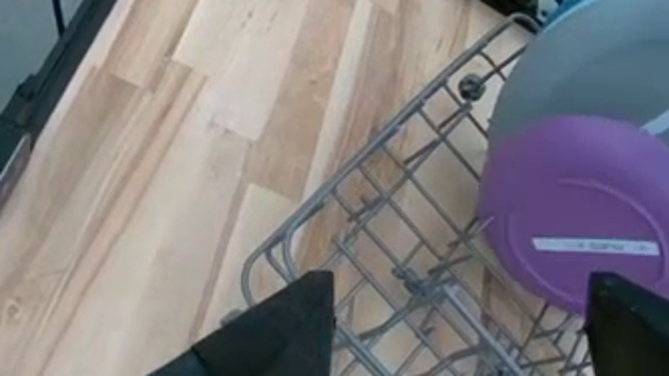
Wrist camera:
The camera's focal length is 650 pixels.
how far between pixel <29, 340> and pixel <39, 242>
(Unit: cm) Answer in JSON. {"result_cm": 6.0}
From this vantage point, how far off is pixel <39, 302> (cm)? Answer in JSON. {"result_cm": 39.8}
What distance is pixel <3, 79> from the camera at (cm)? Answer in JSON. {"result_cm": 122.8}
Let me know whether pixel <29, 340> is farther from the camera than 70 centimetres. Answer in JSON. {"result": false}
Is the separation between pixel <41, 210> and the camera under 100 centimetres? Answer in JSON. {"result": true}
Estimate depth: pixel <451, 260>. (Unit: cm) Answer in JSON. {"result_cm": 54.3}
